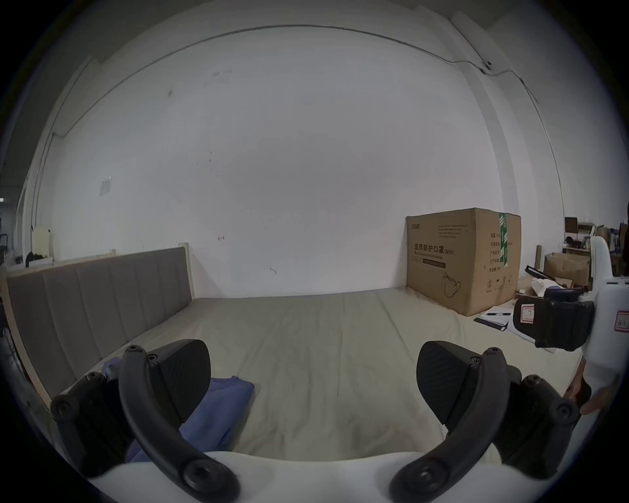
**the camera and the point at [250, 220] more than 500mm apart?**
yes

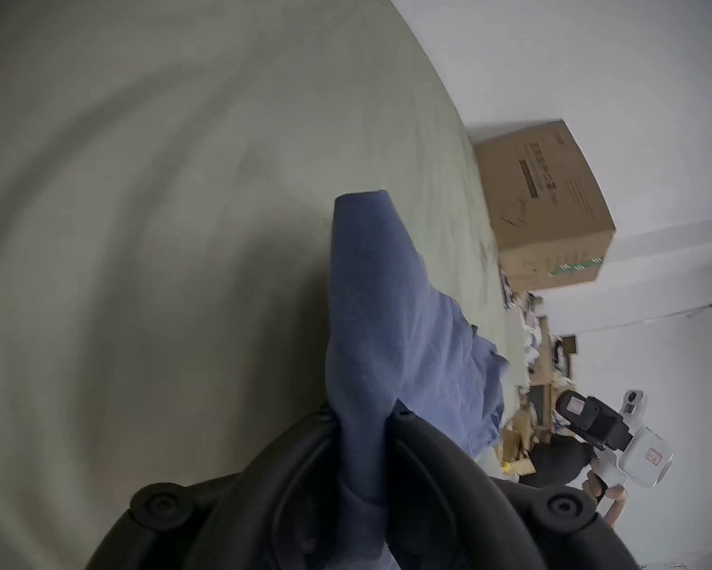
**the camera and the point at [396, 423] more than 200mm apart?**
no

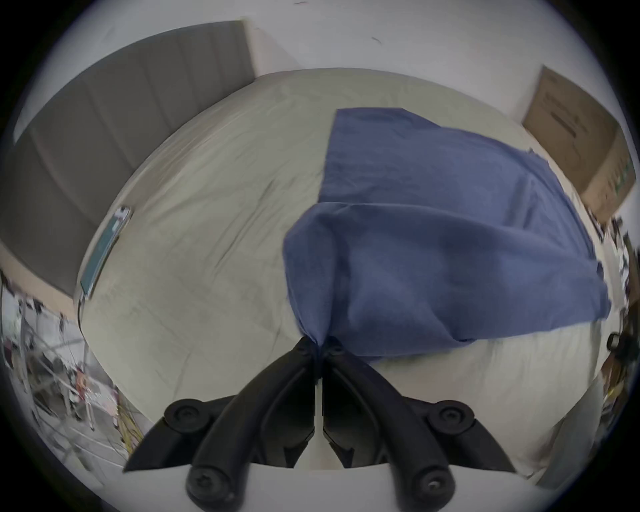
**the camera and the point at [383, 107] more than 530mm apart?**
no

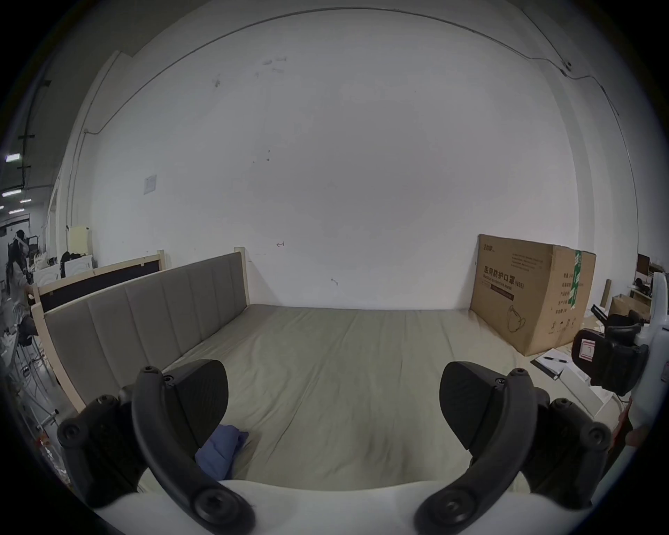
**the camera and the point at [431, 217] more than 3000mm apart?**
no

